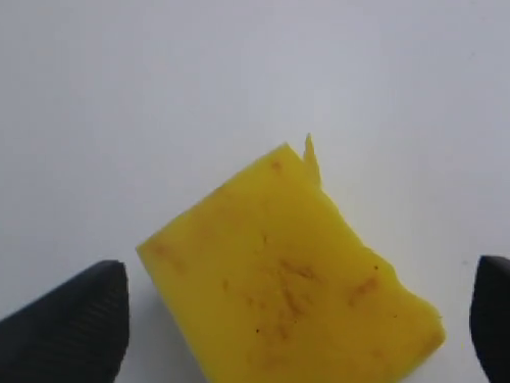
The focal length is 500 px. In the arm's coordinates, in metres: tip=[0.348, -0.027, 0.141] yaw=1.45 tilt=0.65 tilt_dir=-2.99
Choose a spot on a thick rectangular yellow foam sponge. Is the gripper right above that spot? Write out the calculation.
Thick rectangular yellow foam sponge: pixel (301, 325)
Going straight down, the gripper lands at: (347, 315)
Gap right in the picture: about -0.021 m
Gap up in the picture: about -0.004 m
Picture right, in the arm's axes = (cos(yaw), sin(yaw)) = (cos(1.45), sin(1.45)) = (0.121, 0.993)
Picture up, in the arm's axes = (-sin(yaw), cos(yaw)) = (-0.993, 0.121)
Move = gap right * picture right + gap up * picture up = -0.021 * (0.121, 0.993) + (-0.004) * (-0.993, 0.121) = (0.001, -0.021) m
Target = tip + move = (0.348, -0.027) + (0.001, -0.021) = (0.349, -0.048) m
Distance to move = sqrt(0.001^2 + (-0.021)^2) = 0.021 m
Lined up (within 0.02 m)? 0.021 >= 0.02, so no
